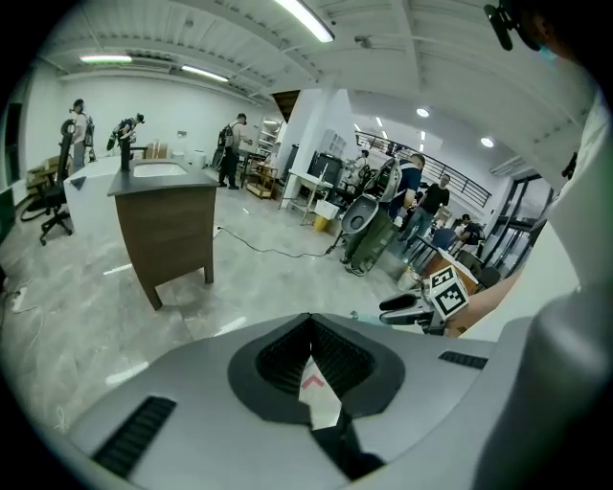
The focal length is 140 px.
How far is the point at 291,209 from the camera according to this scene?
9.832 ft

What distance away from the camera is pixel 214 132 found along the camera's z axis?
11.153 feet

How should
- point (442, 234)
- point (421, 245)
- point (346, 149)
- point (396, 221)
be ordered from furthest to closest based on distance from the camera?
point (346, 149), point (421, 245), point (442, 234), point (396, 221)

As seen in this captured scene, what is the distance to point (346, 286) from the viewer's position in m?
1.510

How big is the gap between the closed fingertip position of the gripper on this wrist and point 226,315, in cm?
97.4

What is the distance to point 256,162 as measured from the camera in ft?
9.150

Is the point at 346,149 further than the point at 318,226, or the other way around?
the point at 346,149

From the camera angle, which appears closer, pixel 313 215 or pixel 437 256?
pixel 437 256

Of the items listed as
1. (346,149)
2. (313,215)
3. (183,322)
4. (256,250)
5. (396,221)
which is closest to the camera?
(183,322)

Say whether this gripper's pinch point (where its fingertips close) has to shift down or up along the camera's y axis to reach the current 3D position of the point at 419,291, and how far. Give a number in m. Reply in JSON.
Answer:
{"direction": "down", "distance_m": 0.064}

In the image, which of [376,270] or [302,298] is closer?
[302,298]

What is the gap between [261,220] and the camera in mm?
2079

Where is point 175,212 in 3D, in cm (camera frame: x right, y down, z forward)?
(-59.4, -13.9, 51.0)

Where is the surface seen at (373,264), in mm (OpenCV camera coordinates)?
(995, 321, 2098)

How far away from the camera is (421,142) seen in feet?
15.436

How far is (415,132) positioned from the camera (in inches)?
176.89

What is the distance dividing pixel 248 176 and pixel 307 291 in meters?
3.164

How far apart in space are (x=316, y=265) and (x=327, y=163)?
1973 millimetres

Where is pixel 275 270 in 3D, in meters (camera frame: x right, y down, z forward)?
(-0.309, 0.252, 1.337)

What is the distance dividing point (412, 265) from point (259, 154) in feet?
11.997

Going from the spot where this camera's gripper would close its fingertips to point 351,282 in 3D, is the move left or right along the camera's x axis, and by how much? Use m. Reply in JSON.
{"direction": "right", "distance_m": 0.484}

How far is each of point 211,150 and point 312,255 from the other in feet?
15.955

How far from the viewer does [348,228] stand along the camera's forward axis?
1.499 meters

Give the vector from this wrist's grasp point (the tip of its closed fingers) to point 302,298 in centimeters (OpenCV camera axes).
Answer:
(-5.8, 40.7, 106.9)

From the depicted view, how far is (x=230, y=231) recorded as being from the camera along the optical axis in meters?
1.584

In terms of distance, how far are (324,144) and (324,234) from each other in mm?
3010

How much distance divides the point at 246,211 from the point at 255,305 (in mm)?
1670
